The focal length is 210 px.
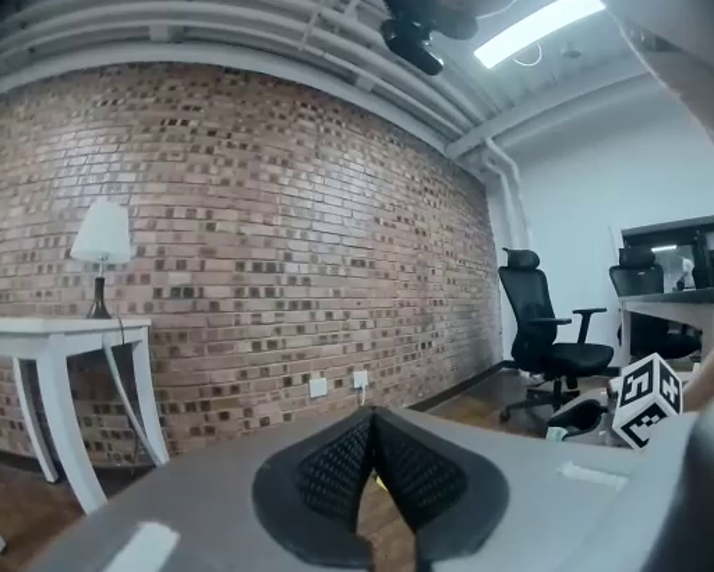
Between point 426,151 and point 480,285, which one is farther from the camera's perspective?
point 480,285

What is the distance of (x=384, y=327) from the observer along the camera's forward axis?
1.257 metres

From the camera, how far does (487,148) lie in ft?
5.478

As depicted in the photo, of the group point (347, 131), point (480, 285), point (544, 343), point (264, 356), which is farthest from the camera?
point (480, 285)

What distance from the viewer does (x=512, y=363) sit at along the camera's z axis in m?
1.955

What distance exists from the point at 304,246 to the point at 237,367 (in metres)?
0.667

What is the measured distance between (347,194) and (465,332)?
4.871 ft

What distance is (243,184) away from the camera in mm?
945

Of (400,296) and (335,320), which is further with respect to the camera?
(400,296)

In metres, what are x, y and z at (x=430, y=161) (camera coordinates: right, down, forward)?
(0.678, -1.202, 1.783)

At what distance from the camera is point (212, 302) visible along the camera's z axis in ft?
2.693

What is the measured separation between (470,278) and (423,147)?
134.8cm

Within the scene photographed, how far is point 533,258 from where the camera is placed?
125.4cm

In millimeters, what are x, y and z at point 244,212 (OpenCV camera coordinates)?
(-542, -358, 937)

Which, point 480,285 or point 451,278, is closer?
point 451,278

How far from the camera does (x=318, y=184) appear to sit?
1.159m

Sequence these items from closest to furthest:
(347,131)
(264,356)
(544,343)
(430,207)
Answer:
(264,356) → (544,343) → (347,131) → (430,207)

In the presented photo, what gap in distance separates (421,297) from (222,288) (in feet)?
4.039

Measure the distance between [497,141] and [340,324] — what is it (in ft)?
7.731

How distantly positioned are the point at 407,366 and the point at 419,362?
0.110 meters

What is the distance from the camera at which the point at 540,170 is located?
1.685m

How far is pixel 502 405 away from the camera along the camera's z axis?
1.199 m

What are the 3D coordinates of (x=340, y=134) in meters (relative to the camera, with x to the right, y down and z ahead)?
(-0.122, -1.050, 1.294)
